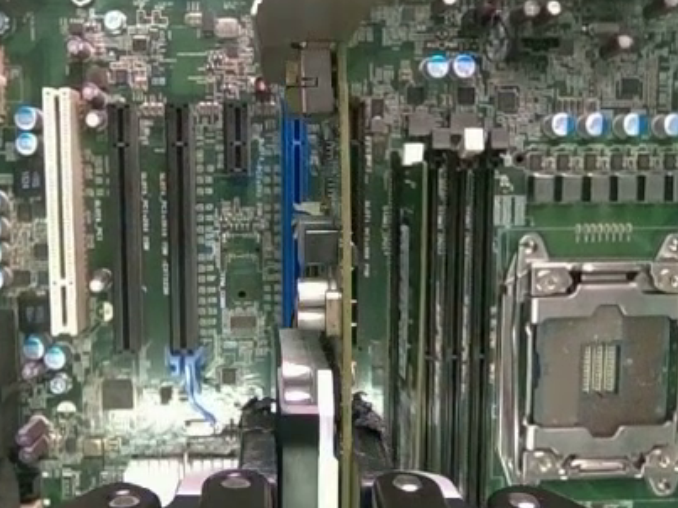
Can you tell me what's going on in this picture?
A gripper is holding a circuit card upright above a green computer motherboard with several expansion slots, memory slots and a metal-framed processor socket.

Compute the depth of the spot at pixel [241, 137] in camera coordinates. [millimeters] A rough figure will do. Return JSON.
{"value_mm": 228}

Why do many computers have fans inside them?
Fans move air through the computer to keep its parts from overheating.

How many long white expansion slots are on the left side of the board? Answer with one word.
One

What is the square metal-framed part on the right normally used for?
It holds a processor in place and connects it to the rest of the computer.

